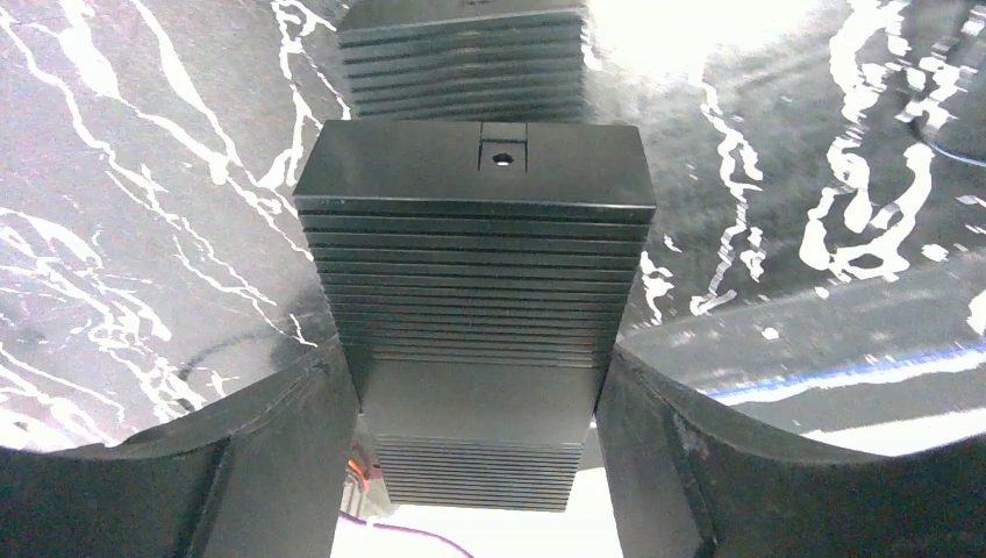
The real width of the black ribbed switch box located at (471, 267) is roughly 63 mm.
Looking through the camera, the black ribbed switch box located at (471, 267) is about 99 mm away.
